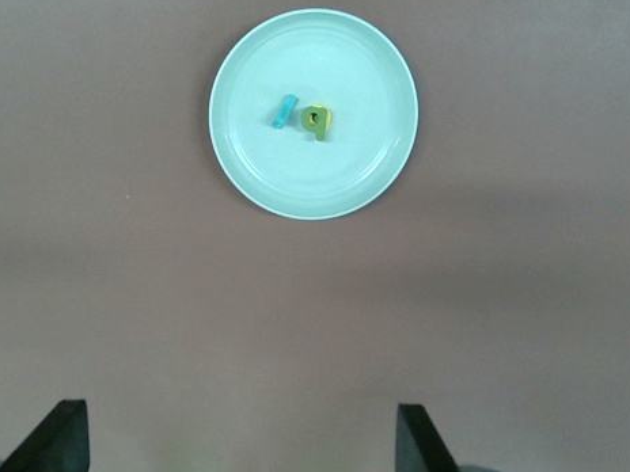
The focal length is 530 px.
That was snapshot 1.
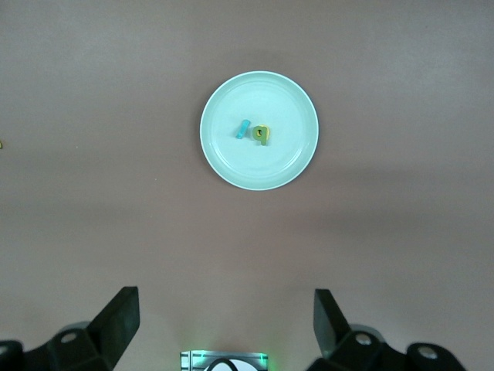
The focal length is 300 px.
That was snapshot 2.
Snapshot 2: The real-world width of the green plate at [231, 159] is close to 20 centimetres.
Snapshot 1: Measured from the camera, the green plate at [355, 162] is 53 centimetres away.
